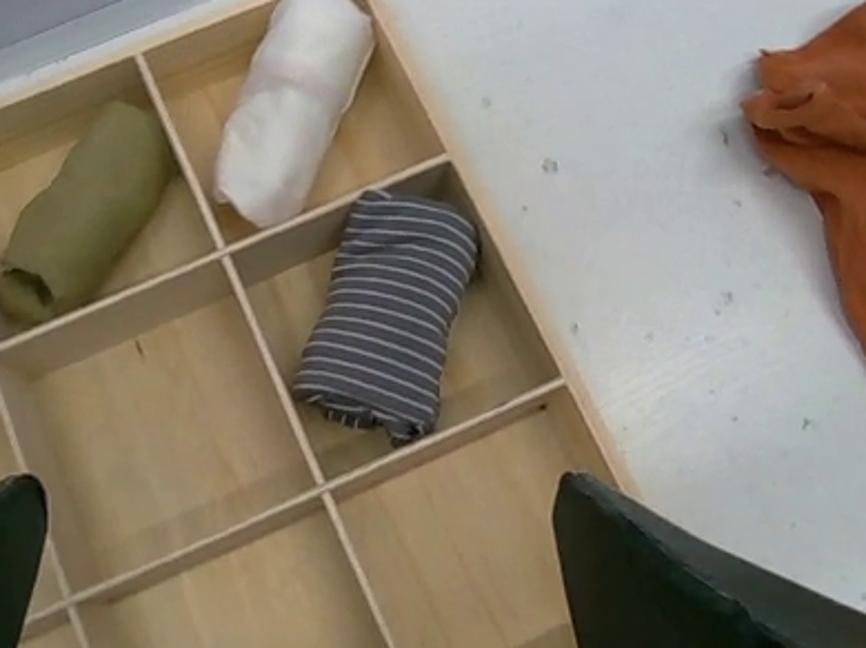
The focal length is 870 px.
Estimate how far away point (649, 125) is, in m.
0.431
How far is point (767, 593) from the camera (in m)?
0.093
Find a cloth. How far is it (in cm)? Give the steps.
Pixel: (371, 360)
Edges: (327, 295), (446, 332)
Size in pixels = sqrt((446 - 327)^2 + (332 - 295)^2) = 125 px
True size ≈ 5.3 cm
Depth = focal length * true size / size in pixels = 870 * 5.3 / 125 = 36.9 cm
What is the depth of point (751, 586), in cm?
9.5
